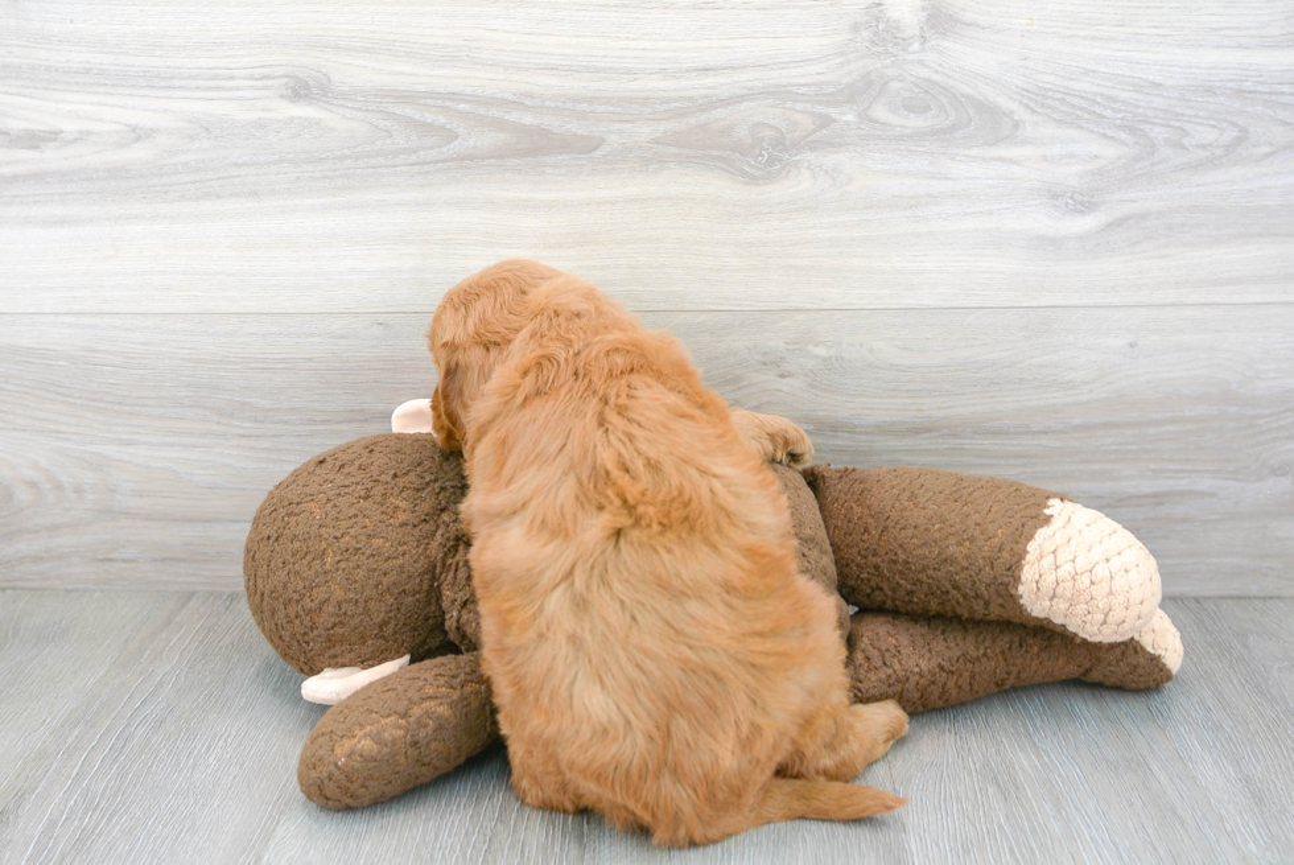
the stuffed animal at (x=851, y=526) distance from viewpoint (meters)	0.935
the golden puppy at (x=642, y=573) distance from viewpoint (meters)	0.755
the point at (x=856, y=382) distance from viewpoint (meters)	1.019
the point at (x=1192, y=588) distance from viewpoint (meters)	1.061
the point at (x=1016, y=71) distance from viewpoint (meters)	0.962
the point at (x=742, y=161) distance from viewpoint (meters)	0.980
